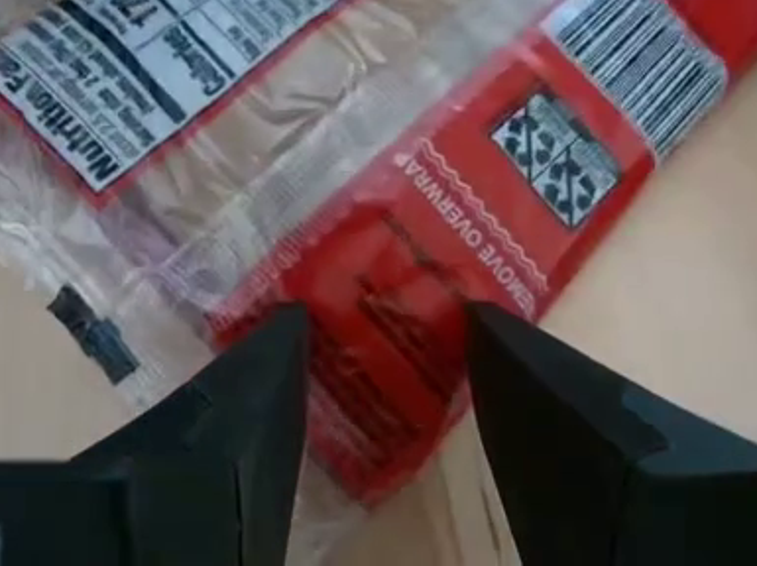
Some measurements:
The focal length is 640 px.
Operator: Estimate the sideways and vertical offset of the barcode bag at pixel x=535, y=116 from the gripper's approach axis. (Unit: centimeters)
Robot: right: 3.1, then up: 2.9
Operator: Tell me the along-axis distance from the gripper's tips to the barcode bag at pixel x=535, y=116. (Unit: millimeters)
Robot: 34
